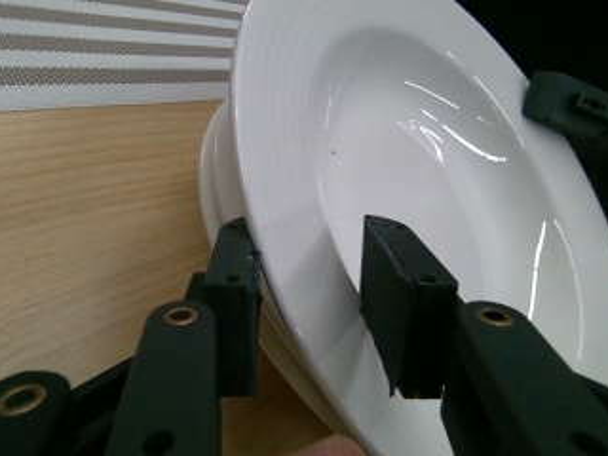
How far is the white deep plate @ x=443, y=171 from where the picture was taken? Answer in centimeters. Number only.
19.8

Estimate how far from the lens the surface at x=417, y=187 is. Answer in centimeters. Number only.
18.7

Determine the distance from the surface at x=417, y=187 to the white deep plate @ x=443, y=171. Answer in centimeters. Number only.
2.0

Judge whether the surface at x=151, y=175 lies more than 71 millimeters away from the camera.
yes

